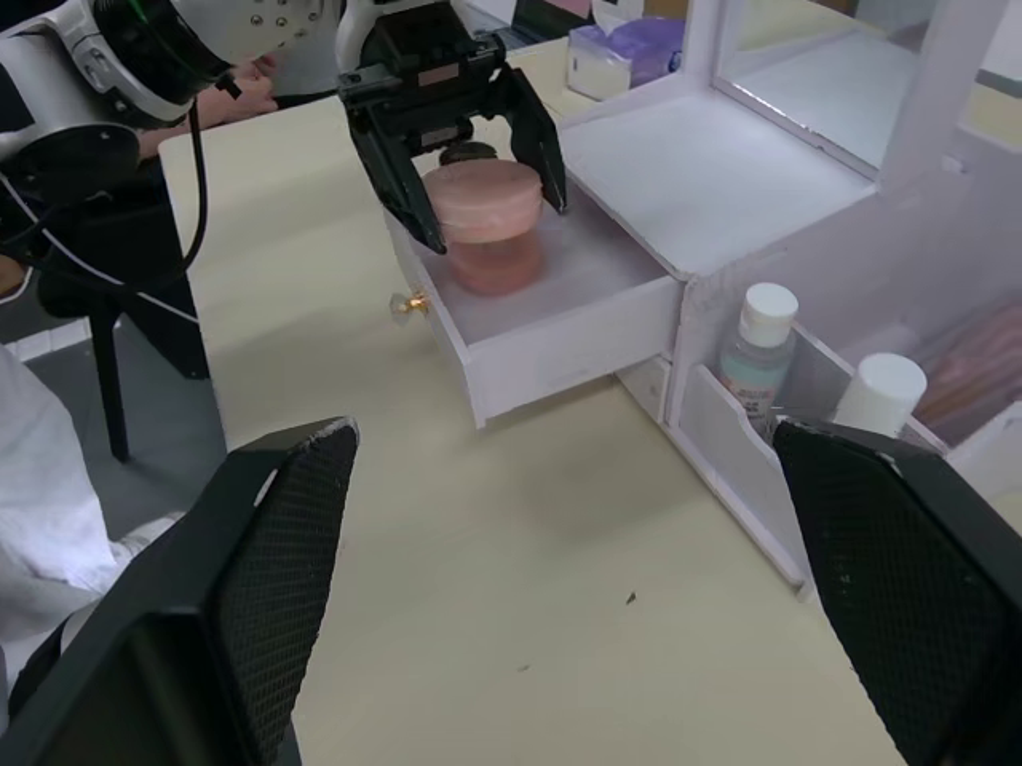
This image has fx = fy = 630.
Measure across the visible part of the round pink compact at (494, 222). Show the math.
Physical size ≈ 7.1 cm
Opposite edges: (475, 159), (516, 289)
Apparent size = sqrt((516 - 475)^2 + (289 - 159)^2) = 136 px
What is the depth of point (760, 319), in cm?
27.5
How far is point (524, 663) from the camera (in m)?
0.287
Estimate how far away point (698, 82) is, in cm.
39.7
